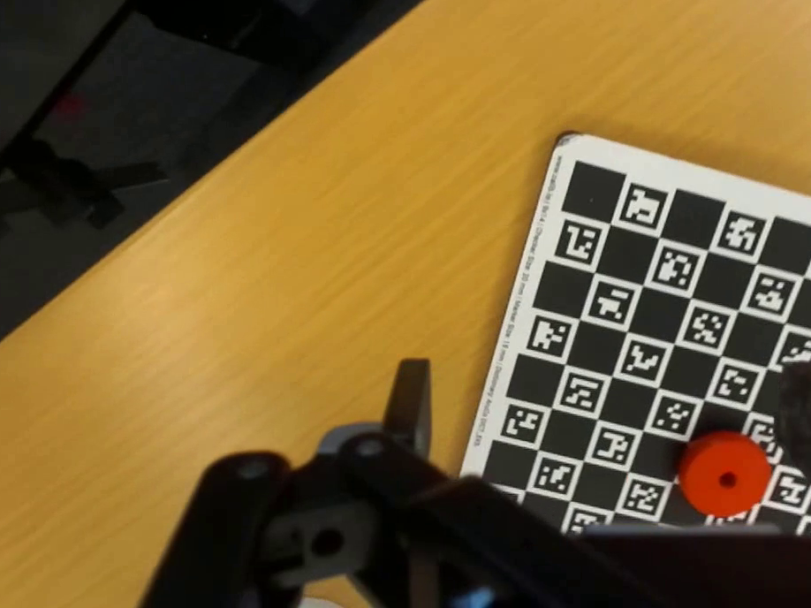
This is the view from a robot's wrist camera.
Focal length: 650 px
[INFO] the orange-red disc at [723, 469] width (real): 0.037 m
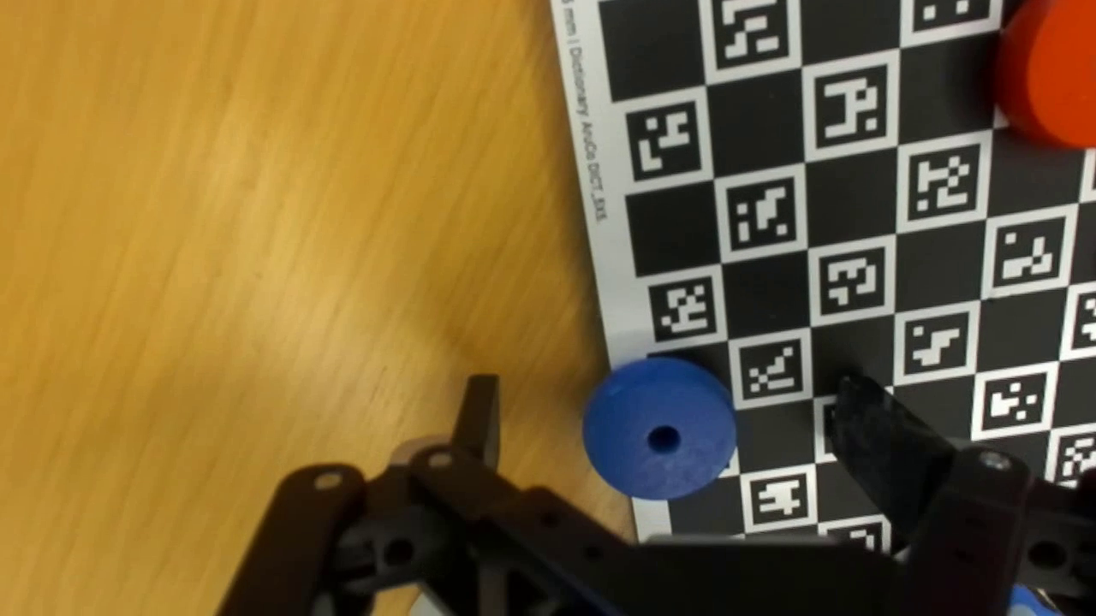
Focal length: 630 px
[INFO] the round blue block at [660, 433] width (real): 0.037 m
